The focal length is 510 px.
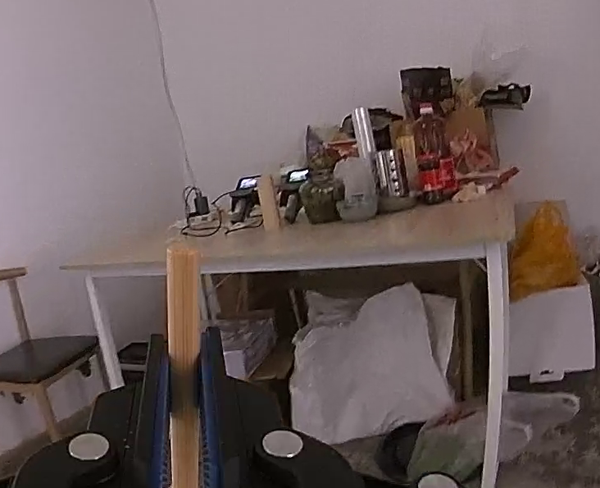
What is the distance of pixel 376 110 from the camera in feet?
7.04

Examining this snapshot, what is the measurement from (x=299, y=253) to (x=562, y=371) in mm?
1172

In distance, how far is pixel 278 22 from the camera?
233.1 cm

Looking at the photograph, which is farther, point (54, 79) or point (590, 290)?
point (54, 79)

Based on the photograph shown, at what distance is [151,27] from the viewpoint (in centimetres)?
260.3

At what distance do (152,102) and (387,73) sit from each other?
125.7 cm

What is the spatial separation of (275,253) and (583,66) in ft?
5.40

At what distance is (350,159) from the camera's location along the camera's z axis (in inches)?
65.03

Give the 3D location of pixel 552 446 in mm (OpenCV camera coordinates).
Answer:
(783, 587, 1287)

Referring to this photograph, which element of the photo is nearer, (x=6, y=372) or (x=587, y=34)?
(x=6, y=372)

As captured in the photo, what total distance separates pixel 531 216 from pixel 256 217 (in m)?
1.12

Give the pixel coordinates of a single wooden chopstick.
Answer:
(182,421)

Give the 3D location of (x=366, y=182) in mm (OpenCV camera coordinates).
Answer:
(197, -174, 1451)

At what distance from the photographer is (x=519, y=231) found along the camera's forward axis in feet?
6.37

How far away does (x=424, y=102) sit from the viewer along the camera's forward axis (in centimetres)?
146.5

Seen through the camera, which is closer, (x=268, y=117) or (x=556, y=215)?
(x=556, y=215)

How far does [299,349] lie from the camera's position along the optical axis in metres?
1.49

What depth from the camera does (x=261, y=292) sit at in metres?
2.09
